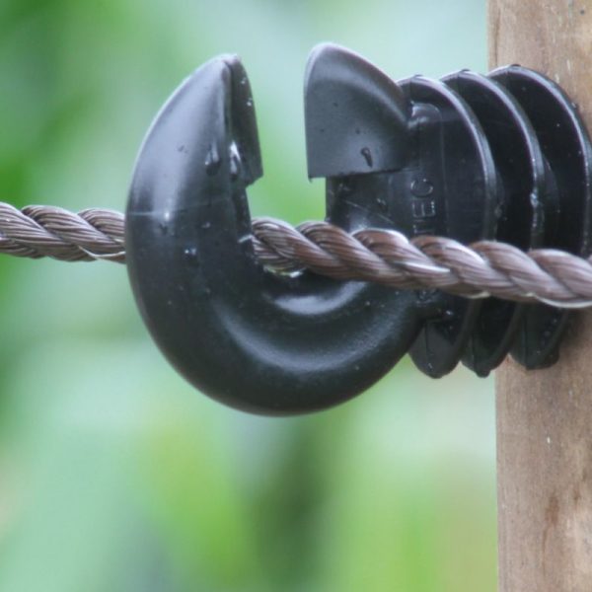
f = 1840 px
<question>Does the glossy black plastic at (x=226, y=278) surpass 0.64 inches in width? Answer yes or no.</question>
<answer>yes</answer>
